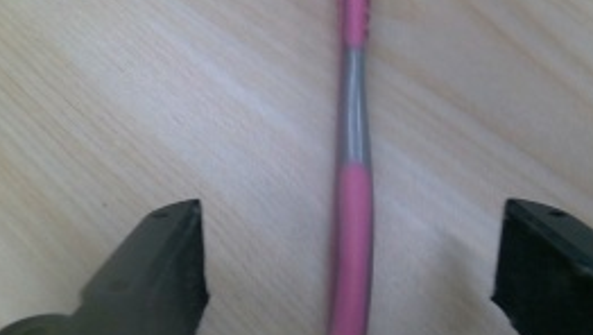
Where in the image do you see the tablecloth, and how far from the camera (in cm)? I can't tell, because I don't see any tablecloth.
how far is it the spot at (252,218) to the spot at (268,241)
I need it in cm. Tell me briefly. I'd say 0.7cm.
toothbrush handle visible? yes
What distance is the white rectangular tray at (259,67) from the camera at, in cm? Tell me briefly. I can't spot any white rectangular tray.
